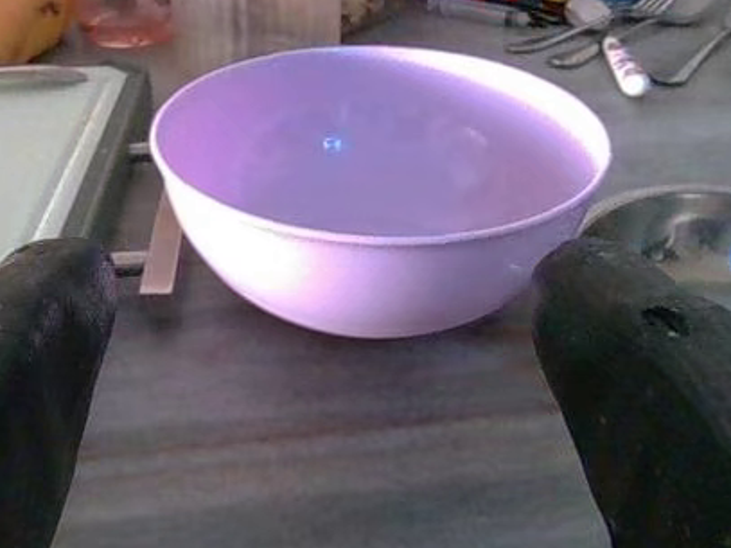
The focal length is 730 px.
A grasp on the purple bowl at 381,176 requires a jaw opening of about 11 centimeters.
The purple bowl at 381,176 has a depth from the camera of 27 centimeters.
